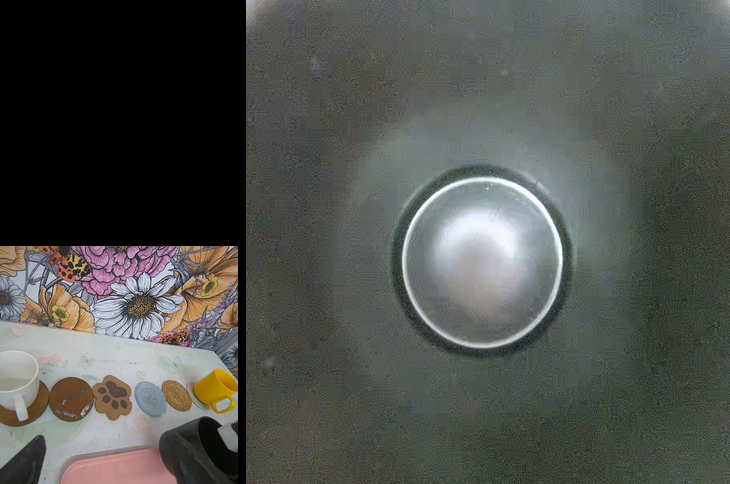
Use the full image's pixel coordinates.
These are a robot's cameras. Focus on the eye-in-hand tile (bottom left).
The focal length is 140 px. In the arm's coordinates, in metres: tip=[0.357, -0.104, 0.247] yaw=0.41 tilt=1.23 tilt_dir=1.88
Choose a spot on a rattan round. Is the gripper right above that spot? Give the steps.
Rattan round: at (176, 395)
Where the gripper would land: (71, 481)
Gap right in the image ≈ 0.312 m
Gap up in the image ≈ 0.218 m
Image right, in the arm's axes = (cos(yaw), sin(yaw)) = (cos(0.41), sin(0.41)) = (0.917, 0.399)
Image up, in the arm's axes = (-sin(yaw), cos(yaw)) = (-0.399, 0.917)
Move = gap right × image right + gap up × image up = 0.312 × (0.917, 0.399) + 0.218 × (-0.399, 0.917) = (0.199, 0.324) m
New position = tip + move = (0.357, -0.104) + (0.199, 0.324) = (0.556, 0.220) m
Length of the move = √(0.199² + 0.324²) = 0.380 m
Lined up (within 0.02 m)? 0.380 ≥ 0.02, so no
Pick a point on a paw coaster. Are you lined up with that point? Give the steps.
Paw coaster: at (113, 397)
Where the gripper would land: (71, 481)
Gap right in the image ≈ 0.083 m
Gap up in the image ≈ 0.174 m
Image right, in the arm's axes = (cos(yaw), sin(yaw)) = (cos(0.41), sin(0.41)) = (0.917, 0.399)
Image up, in the arm's axes = (-sin(yaw), cos(yaw)) = (-0.399, 0.917)
Move = gap right × image right + gap up × image up = 0.083 × (0.917, 0.399) + 0.174 × (-0.399, 0.917) = (0.007, 0.193) m
New position = tip + move = (0.357, -0.104) + (0.007, 0.193) = (0.364, 0.089) m
Length of the move = √(0.007² + 0.193²) = 0.193 m
Lined up (within 0.02 m)? 0.193 ≥ 0.02, so no
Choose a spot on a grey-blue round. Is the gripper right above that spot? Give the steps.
Grey-blue round: at (150, 399)
Where the gripper would land: (71, 481)
Gap right in the image ≈ 0.204 m
Gap up in the image ≈ 0.187 m
Image right, in the arm's axes = (cos(yaw), sin(yaw)) = (cos(0.41), sin(0.41)) = (0.917, 0.399)
Image up, in the arm's axes = (-sin(yaw), cos(yaw)) = (-0.399, 0.917)
Move = gap right × image right + gap up × image up = 0.204 × (0.917, 0.399) + 0.187 × (-0.399, 0.917) = (0.112, 0.253) m
New position = tip + move = (0.357, -0.104) + (0.112, 0.253) = (0.469, 0.149) m
Length of the move = √(0.112² + 0.253²) = 0.277 m
Lined up (within 0.02 m)? 0.277 ≥ 0.02, so no
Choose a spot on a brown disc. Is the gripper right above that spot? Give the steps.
Brown disc: at (35, 414)
Where the gripper would land: (71, 481)
Gap right in the image ≈ -0.095 m
Gap up in the image ≈ 0.105 m
Image right, in the arm's axes = (cos(yaw), sin(yaw)) = (cos(0.41), sin(0.41)) = (0.917, 0.399)
Image up, in the arm's axes = (-sin(yaw), cos(yaw)) = (-0.399, 0.917)
Move = gap right × image right + gap up × image up = -0.095 × (0.917, 0.399) + 0.105 × (-0.399, 0.917) = (-0.129, 0.058) m
New position = tip + move = (0.357, -0.104) + (-0.129, 0.058) = (0.228, -0.046) m
Length of the move = √((-0.129)² + 0.058²) = 0.141 m
Lined up (within 0.02 m)? 0.141 ≥ 0.02, so no
